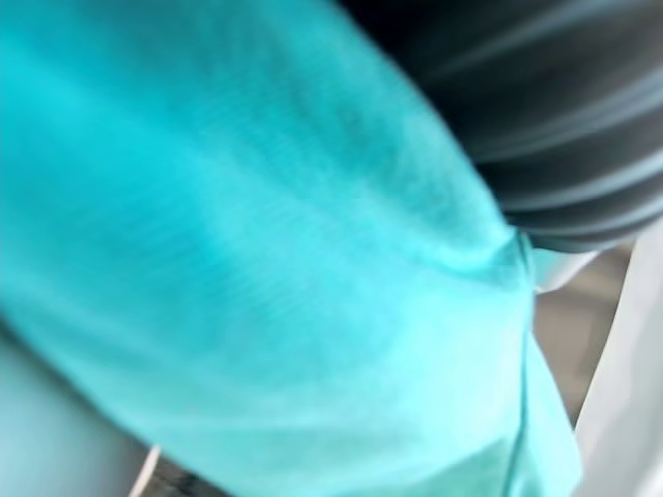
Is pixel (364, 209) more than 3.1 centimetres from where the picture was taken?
Yes

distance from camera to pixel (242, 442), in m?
~0.076 metres

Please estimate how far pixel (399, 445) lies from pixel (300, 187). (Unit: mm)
~71 millimetres

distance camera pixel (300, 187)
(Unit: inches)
~2.5 inches

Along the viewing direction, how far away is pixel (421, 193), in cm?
~6.7 centimetres

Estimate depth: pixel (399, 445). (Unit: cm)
~8.4 centimetres

